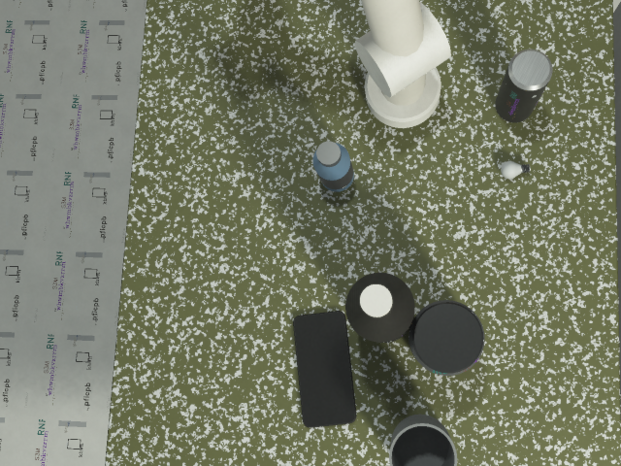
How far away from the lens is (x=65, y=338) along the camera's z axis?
1.77m

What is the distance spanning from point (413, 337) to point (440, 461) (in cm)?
21.5

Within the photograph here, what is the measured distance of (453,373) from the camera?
80.2cm

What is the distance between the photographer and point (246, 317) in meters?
0.97

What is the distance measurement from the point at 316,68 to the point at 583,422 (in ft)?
1.98

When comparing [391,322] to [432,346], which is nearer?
[391,322]

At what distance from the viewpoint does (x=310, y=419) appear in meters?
0.93

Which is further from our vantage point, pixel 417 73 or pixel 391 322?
pixel 417 73

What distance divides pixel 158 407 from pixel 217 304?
159 millimetres

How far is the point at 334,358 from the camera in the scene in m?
0.94

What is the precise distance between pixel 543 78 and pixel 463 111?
0.521 feet

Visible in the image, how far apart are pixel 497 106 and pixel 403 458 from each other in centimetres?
48.9

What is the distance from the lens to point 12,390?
5.790 feet

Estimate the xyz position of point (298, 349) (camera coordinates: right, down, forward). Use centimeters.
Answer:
(-1.6, 15.6, 95.0)

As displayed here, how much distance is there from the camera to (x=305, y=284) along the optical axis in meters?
0.97

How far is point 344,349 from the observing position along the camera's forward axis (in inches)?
37.06

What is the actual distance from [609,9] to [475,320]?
51.2 cm

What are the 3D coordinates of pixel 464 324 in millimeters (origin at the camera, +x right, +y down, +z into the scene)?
(174, 104, 792)

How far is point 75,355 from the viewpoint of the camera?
175.8cm

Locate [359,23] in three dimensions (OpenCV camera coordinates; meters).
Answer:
(0.071, -0.303, 1.020)
